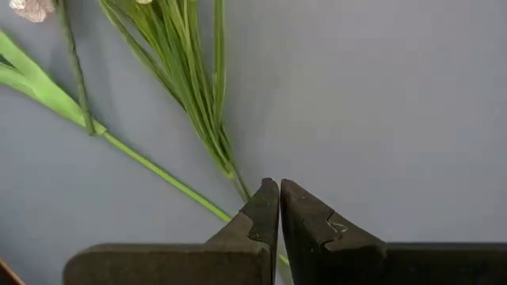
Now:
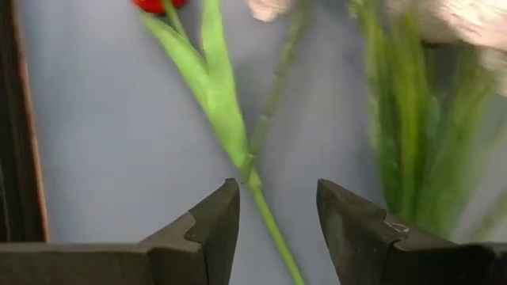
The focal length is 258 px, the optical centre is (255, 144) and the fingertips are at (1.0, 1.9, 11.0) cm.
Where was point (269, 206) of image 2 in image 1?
[123, 142]
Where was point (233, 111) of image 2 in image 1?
[57, 91]
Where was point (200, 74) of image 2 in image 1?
[22, 79]
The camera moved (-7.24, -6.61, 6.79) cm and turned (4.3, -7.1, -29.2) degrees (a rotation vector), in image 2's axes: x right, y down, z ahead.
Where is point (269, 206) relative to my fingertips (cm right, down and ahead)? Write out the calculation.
Match in image 1: (123, 142)
Lens distortion: small
With the camera's turn undone = (123, 142) rotated by (-4.3, 7.1, 29.2) degrees = (172, 107)
Parallax in y = 107 - 206 = -99 px
Pixels from centre = 107 - 144 = -37 px
Depth = (focal length * move down - pixels from centre * move ahead) / parallax = (258 * (-6.61) - (-37) * 6.79) / (-99) = (-1705.38 - (-251.23)) / (-99) = -1454.15 / (-99) = 14.7 cm
Right of the camera = (x - centre x) * depth / focal length = (269 - 255) * 14.7 / 258 = 0.8 cm
Down from the camera = (y - centre y) * depth / focal length = (206 - 144) * 14.7 / 258 = 3.5 cm
From the fingertips = (right, down, depth) - fingertips = (0.8, 3.5, 14.7) - (1.0, 1.9, 11.0) = (-0.2, 1.6, 3.7) cm
Is that point where the fingertips would close? no
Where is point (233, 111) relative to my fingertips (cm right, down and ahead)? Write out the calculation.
Match in image 1: (57, 91)
Lens distortion: small
With the camera's turn undone = (57, 91) rotated by (-4.3, 7.1, 29.2) degrees = (146, 40)
Parallax in x = 146 - 233 = -87 px
Pixels from centre = 146 - 255 = -109 px
Depth = (focal length * move right - pixels from centre * move ahead) / parallax = (258 * (-7.24) - (-109) * 6.79) / (-87) = (-1867.92 - (-740.11)) / (-87) = -1127.81 / (-87) = 13.0 cm
Right of the camera = (x - centre x) * depth / focal length = (233 - 255) * 13.0 / 258 = -1.1 cm
Down from the camera = (y - centre y) * depth / focal length = (111 - 144) * 13.0 / 258 = -1.7 cm
From the fingertips = (right, down, depth) - fingertips = (-1.1, -1.7, 13.0) - (1.0, 1.9, 11.0) = (-2.1, -3.6, 2.0) cm
Is that point where the fingertips would close? no
